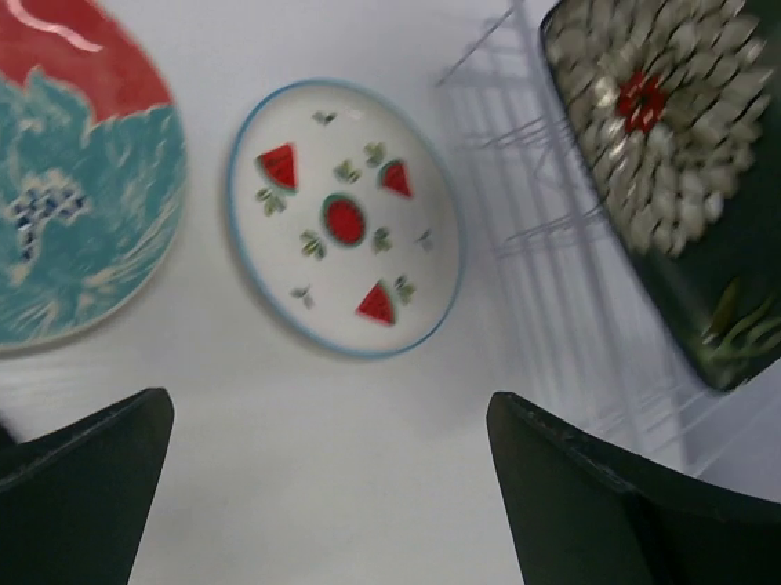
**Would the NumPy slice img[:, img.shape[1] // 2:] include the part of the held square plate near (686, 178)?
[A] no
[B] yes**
[B] yes

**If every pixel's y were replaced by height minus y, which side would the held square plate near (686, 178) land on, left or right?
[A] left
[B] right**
[B] right

